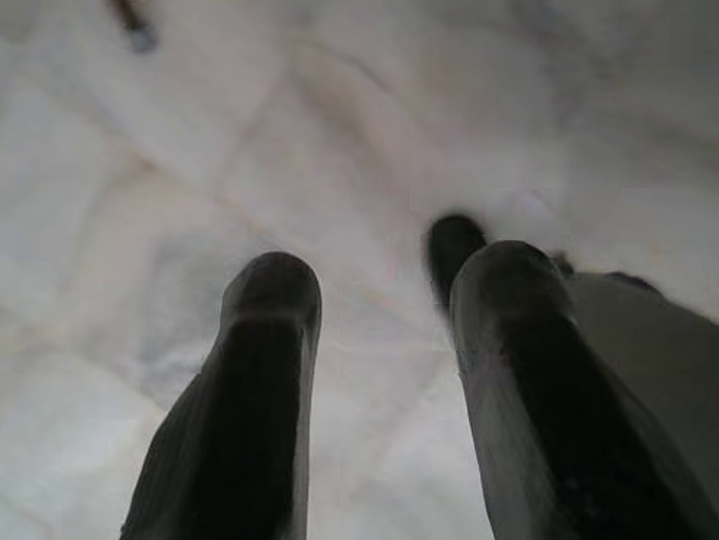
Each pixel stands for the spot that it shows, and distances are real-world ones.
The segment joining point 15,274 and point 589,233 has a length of 63 centimetres.
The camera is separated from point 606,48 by 57 centimetres.
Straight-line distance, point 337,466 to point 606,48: 51 centimetres.
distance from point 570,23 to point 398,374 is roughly 39 centimetres
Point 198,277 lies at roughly 65 centimetres from the camera.
